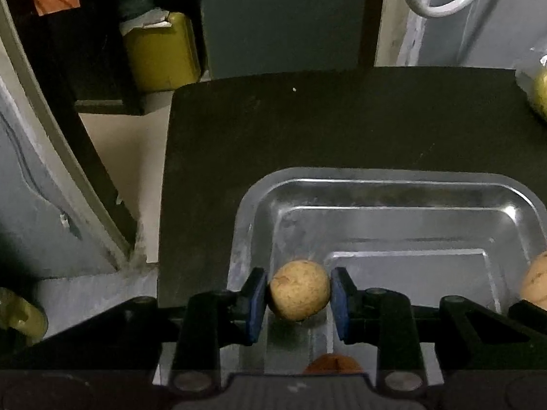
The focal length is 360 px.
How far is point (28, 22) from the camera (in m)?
0.482
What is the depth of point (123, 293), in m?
0.933
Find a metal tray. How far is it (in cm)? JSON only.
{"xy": [392, 189], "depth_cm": 22.0}
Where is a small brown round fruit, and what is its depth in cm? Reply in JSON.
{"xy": [299, 289], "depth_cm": 13.5}
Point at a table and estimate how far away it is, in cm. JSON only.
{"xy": [343, 126], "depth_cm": 27.2}
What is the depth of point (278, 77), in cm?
31.1
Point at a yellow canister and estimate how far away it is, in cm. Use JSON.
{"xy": [161, 52], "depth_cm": 131.8}
